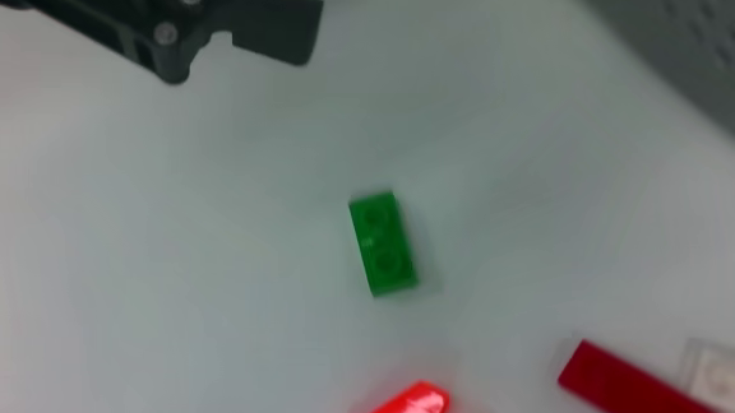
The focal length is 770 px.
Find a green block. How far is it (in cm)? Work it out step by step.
Location: (375, 217)
Opposite edges: (371, 196), (395, 290)
Apparent size = √((395 − 371)² + (290 − 196)²) = 97 px
Actual size ≈ 3.2 cm
Distance from the camera = focal length × actual size / apparent size = 770 × 3.2 / 97 = 25.4 cm
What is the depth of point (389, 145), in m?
0.267
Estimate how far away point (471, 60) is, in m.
0.269
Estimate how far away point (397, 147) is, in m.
0.267
